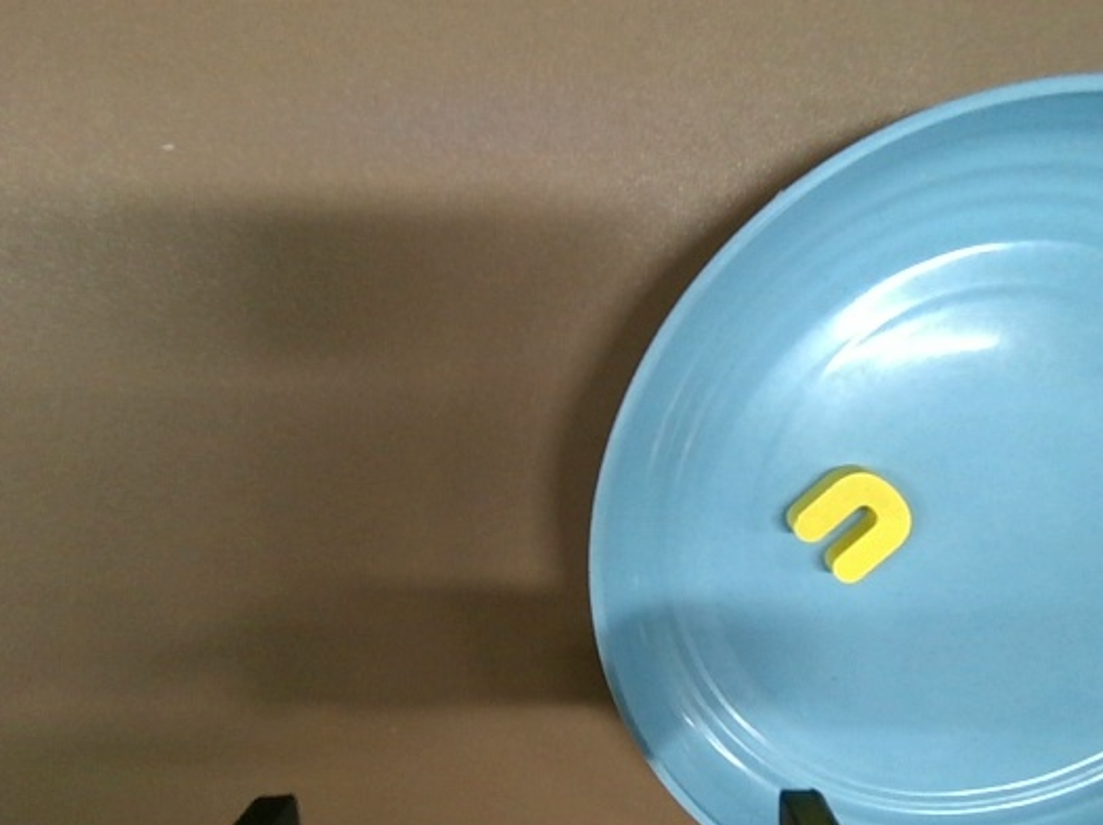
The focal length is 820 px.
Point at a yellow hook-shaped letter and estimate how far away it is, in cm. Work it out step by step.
Location: (849, 492)
Edge pixels: (817, 483), (888, 555)
Apparent size = √((888 − 817)² + (555 − 483)²) = 101 px
Real size ≈ 2.4 cm
Depth = focal length × real size / apparent size = 820 × 2.4 / 101 = 19.5 cm
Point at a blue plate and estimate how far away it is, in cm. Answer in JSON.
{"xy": [999, 309], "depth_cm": 18.2}
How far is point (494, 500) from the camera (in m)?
0.20
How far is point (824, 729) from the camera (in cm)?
21.2
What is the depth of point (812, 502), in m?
0.19
